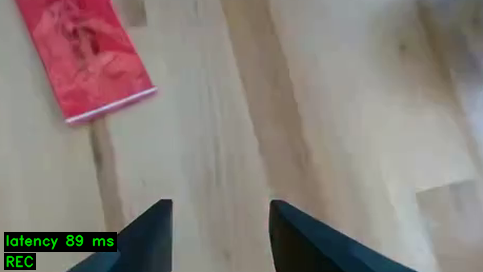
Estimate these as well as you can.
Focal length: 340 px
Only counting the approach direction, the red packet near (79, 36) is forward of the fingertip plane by 9 cm.
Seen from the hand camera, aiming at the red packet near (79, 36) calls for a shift up.
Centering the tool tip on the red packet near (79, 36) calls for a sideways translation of 7 cm left.
